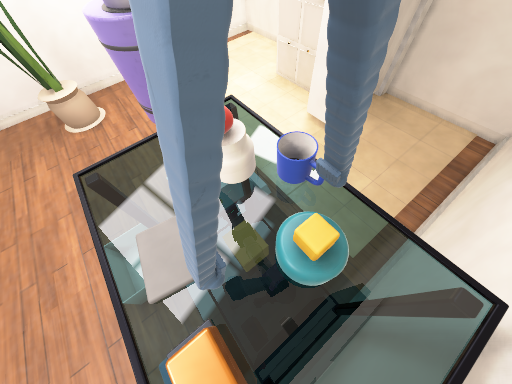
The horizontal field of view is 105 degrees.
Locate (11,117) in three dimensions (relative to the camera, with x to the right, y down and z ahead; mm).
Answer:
(-2517, -767, 2022)

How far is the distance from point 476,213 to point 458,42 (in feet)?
4.55

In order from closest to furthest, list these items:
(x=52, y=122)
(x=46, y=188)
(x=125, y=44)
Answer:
1. (x=125, y=44)
2. (x=46, y=188)
3. (x=52, y=122)

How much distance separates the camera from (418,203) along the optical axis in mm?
1281

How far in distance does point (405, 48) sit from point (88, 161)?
9.108 ft

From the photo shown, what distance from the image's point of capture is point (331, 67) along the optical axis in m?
0.14

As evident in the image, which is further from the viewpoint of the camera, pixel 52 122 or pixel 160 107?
pixel 52 122

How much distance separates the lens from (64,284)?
1.17 meters

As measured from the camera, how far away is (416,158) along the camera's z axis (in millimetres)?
1461

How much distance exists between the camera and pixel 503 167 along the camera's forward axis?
37.46 inches

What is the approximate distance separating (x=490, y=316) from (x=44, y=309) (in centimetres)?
180.0

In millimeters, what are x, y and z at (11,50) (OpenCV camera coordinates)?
(-1881, -1088, 1510)

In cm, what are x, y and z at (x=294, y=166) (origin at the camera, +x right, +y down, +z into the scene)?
(7.0, -4.6, 35.7)

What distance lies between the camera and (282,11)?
5.622ft

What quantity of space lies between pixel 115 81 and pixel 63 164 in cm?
126.3

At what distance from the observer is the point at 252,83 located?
2.14 metres

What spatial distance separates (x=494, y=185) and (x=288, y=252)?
1.12 metres

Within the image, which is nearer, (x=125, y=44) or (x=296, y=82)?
(x=125, y=44)

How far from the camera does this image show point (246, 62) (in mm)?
2394

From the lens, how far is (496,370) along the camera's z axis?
0.26m

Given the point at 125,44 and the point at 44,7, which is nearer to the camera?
the point at 125,44

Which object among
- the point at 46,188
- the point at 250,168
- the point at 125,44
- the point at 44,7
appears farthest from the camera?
the point at 44,7

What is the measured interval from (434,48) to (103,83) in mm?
3228
